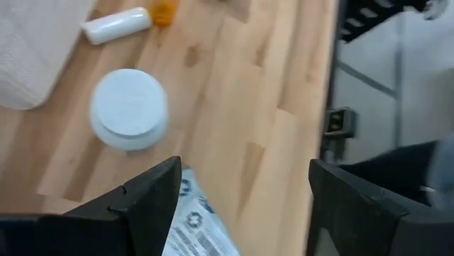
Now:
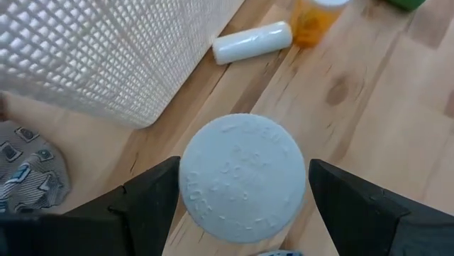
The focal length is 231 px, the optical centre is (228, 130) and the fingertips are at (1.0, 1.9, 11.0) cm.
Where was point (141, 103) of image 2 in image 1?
[25, 74]
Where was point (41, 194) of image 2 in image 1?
out of view
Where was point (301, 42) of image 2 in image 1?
[159, 23]
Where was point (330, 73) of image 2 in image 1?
[185, 44]
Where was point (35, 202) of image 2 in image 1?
out of view
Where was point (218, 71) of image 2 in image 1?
[95, 50]
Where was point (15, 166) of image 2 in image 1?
out of view
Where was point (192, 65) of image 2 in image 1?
[68, 45]
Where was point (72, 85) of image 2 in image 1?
out of view
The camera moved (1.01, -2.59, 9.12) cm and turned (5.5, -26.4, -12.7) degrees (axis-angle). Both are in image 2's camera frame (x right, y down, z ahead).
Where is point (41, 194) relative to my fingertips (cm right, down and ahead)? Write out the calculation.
Match in image 1: out of view, so can't triangulate
Estimated depth: about 18.3 cm
Right of the camera: about -15.1 cm
Down from the camera: about 5.2 cm
Offset = (right, down, depth) - fingertips = (-15.1, 5.2, 18.3) - (1.0, 1.9, 11.0) = (-16.1, 3.3, 7.3) cm
Would the fingertips close on that exact spot? no
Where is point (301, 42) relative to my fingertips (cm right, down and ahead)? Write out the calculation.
Match in image 1: (159, 23)
Lens distortion: small, but the point shifts too little to triangulate reliably
Estimated depth: about 23.9 cm
Right of the camera = (x - centre x) * depth / focal length = (301 - 228) * 23.9 / 231 = 7.6 cm
Down from the camera = (y - centre y) * depth / focal length = (42 - 130) * 23.9 / 231 = -9.1 cm
Offset = (right, down, depth) - fingertips = (7.6, -9.1, 23.9) - (1.0, 1.9, 11.0) = (6.6, -11.0, 12.9) cm
Would the fingertips close on that exact spot? no
